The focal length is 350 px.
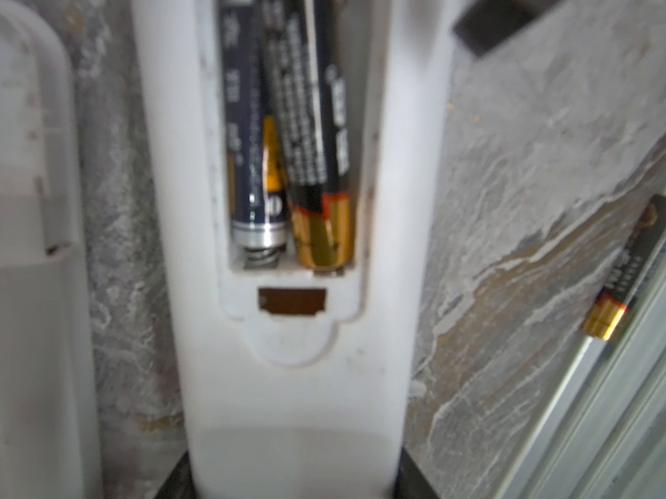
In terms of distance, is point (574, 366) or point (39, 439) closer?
point (39, 439)

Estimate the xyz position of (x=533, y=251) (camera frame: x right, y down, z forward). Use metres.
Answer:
(0.056, 0.001, 0.106)

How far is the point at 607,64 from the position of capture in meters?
0.095

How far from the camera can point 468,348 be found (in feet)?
0.361

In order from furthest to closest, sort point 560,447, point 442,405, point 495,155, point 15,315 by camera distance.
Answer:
point 560,447
point 442,405
point 495,155
point 15,315

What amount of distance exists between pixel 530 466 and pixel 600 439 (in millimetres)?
32

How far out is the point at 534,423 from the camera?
13.3 cm

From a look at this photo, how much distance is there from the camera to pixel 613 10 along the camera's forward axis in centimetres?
9.1

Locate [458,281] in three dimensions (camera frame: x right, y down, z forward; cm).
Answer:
(3.4, 0.9, 10.1)

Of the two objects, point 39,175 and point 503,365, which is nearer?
point 39,175

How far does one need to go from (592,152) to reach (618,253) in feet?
0.115

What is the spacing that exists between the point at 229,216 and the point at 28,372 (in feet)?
0.148

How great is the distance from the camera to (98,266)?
0.069 meters

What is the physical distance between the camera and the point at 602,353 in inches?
5.21

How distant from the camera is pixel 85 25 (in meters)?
0.058

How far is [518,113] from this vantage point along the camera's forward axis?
3.59 inches

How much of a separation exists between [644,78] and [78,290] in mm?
141

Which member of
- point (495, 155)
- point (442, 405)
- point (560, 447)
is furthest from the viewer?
point (560, 447)

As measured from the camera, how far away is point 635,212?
0.114m

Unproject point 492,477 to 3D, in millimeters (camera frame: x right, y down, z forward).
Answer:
(60, 81, 135)

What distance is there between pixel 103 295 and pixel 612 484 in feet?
0.695

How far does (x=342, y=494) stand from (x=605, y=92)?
0.110 meters

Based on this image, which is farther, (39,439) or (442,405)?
(442,405)
